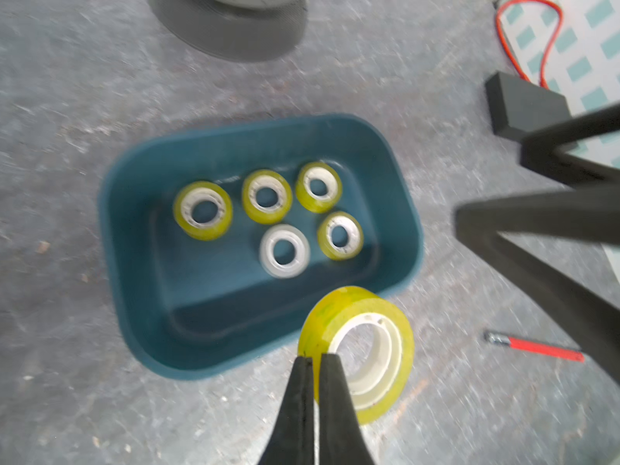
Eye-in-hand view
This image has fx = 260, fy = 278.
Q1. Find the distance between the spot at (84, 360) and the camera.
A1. About 20.5 cm from the camera.

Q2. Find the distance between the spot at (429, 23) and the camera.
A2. About 42.7 cm from the camera.

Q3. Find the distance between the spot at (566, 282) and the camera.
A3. About 8.9 cm from the camera.

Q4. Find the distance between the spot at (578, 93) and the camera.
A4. About 46.9 cm from the camera.

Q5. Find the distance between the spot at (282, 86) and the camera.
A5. About 31.4 cm from the camera.

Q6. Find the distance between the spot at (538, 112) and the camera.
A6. About 41.5 cm from the camera.

